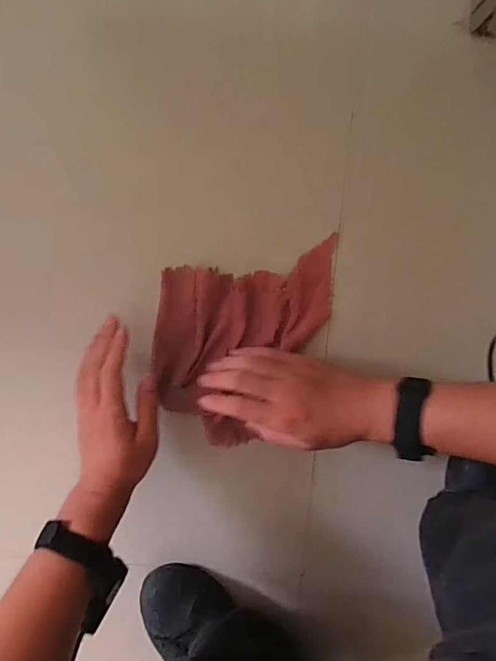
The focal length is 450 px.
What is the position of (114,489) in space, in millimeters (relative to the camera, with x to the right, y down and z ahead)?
(-127, 151, 421)

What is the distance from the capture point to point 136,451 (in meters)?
0.431

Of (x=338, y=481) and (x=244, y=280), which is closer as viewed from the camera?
(x=244, y=280)

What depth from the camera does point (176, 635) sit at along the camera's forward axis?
0.497 meters

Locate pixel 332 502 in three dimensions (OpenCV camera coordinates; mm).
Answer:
(109, 223, 579)

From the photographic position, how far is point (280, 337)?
506mm

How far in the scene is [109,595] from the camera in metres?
0.432

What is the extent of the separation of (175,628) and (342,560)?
217 mm

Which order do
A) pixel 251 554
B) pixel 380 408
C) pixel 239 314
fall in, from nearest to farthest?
pixel 380 408 < pixel 239 314 < pixel 251 554

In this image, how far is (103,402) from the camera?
1.379 ft

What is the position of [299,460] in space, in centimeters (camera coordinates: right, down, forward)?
(6.3, 15.9, 54.8)

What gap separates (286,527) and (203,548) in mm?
109

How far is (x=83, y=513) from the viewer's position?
0.409m

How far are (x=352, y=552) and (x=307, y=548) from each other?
0.185 ft

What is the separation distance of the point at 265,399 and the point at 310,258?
6.90 inches

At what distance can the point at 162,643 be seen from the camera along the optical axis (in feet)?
1.669

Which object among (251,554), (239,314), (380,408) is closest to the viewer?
(380,408)

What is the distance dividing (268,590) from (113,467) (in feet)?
0.948

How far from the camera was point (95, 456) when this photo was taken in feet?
1.388

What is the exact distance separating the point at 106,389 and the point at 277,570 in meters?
0.332

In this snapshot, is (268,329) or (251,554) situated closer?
(268,329)

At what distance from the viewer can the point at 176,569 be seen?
53.0cm
